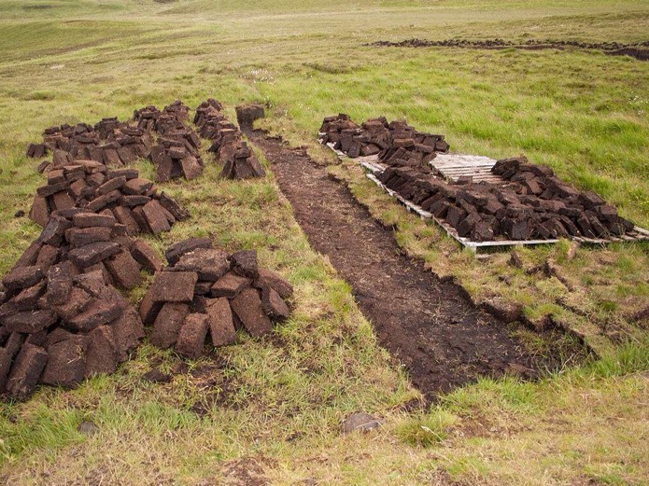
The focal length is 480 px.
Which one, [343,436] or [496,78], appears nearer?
[343,436]

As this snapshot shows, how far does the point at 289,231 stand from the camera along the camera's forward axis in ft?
26.5

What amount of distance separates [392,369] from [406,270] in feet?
8.22

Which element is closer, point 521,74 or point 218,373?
point 218,373

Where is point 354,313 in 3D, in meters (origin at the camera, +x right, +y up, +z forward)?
(0.36, -0.87, 5.85)

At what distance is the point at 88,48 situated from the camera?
39.5 m

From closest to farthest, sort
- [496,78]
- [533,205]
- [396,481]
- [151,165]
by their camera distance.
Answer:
[396,481] < [533,205] < [151,165] < [496,78]

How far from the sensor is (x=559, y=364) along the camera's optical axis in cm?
527

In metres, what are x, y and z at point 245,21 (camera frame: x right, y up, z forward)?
(-9.25, 25.73, 55.37)

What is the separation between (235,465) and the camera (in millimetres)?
3703

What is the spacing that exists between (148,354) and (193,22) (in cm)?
5955

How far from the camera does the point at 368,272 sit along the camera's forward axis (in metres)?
7.21

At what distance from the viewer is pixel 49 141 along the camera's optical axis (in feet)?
41.2

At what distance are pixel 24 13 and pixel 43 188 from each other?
80.0 metres

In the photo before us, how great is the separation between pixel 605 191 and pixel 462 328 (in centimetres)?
609

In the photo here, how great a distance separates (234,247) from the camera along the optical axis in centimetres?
747

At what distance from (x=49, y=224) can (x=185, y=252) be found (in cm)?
212

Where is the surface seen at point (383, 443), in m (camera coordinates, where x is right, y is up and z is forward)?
(0.48, -1.64, 3.91)

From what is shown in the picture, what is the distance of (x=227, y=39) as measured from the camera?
3821cm

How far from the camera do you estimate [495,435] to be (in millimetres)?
4036

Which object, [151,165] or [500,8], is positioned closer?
[151,165]

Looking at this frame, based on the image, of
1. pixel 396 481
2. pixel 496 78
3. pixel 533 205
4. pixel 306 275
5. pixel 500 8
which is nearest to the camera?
pixel 396 481

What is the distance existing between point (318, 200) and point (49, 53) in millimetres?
40489
